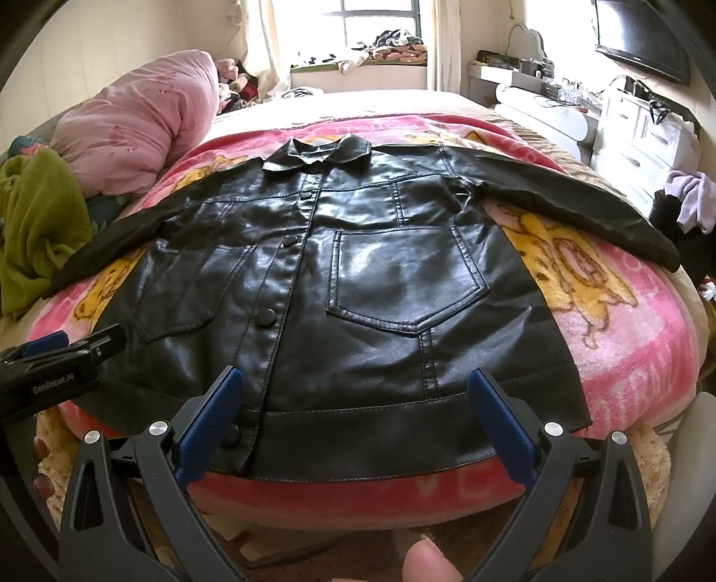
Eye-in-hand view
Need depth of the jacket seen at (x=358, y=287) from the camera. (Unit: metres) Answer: 0.225 meters
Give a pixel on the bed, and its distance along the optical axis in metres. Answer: (x=402, y=101), 1.001 meters
